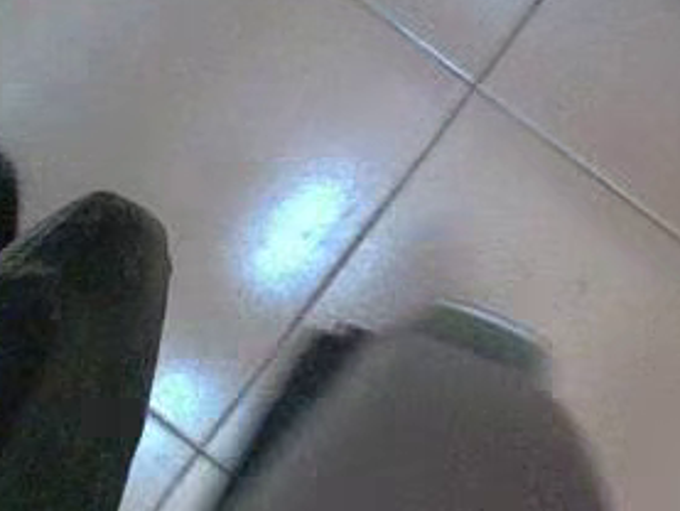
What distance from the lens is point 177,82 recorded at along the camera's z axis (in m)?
0.647

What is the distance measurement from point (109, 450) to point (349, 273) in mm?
562

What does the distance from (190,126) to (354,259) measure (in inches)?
5.42

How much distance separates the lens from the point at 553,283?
0.643 metres

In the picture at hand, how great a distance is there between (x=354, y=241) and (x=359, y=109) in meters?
0.086

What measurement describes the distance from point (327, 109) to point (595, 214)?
18.8cm

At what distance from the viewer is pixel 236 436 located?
65.6 cm

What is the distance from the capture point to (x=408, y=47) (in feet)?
2.095

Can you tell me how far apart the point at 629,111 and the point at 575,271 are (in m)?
0.110

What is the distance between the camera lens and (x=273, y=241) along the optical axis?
2.131ft

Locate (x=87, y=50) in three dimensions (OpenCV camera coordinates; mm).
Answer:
(-165, -135, 650)

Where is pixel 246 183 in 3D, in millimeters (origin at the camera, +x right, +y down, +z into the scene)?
(-60, -48, 648)

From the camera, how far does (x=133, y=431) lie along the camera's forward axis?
9.6cm

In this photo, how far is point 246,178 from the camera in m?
0.648

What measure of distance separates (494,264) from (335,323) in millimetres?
111

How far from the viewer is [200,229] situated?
25.63 inches

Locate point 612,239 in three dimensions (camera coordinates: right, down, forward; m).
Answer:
(0.178, -0.011, 0.638)

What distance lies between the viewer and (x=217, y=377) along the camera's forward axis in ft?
2.146
